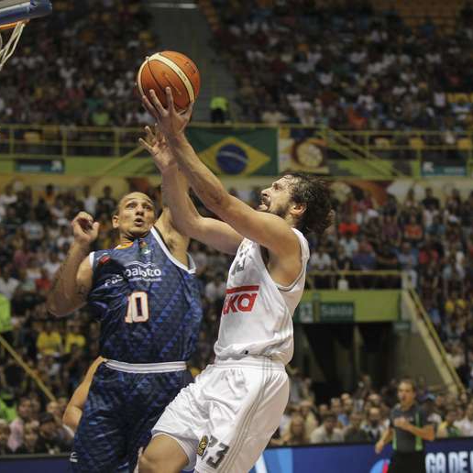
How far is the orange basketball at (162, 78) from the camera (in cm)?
527.7
